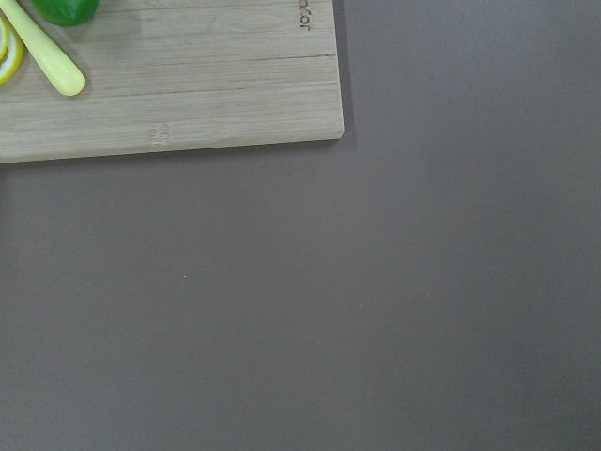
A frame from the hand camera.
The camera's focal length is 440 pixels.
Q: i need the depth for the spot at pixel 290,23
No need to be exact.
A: 349mm.
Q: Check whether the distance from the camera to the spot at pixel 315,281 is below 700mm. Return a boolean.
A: True
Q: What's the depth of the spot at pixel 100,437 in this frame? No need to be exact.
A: 339mm.
